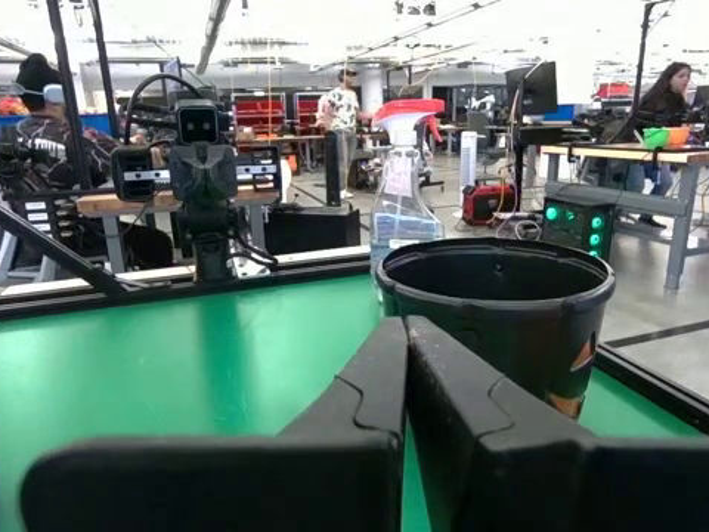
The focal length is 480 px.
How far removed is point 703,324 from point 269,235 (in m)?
2.333

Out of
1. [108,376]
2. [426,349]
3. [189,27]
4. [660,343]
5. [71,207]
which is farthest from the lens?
[189,27]

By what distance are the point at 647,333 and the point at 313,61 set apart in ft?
13.904

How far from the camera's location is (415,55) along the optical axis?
525.2 cm

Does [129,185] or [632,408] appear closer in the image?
[632,408]

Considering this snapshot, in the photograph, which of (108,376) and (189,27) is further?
(189,27)

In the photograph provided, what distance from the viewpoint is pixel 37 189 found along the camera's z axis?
184.6 cm

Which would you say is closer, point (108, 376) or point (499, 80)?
point (108, 376)

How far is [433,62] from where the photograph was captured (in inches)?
207.08

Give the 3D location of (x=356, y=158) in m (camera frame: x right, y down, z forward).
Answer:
(0.025, -1.235, 5.515)

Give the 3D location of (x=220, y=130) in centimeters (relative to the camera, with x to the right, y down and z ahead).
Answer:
(-16.3, -16.5, 58.1)

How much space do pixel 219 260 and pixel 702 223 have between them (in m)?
3.618

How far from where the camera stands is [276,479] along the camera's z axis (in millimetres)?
35

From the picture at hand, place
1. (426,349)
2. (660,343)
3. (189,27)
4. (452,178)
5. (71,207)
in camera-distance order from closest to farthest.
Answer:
(426,349), (71,207), (660,343), (189,27), (452,178)

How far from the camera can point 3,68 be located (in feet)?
15.618

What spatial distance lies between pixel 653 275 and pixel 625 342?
1.182 meters

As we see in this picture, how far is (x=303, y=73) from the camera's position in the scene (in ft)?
17.129

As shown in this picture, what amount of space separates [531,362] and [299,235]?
2333 millimetres

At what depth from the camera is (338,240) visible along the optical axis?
8.761ft

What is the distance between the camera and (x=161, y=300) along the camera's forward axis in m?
0.706

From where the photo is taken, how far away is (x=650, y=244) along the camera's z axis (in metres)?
3.852

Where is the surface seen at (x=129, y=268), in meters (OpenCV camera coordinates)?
(-0.912, 0.008, 1.933)

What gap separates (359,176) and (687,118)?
3.303 metres
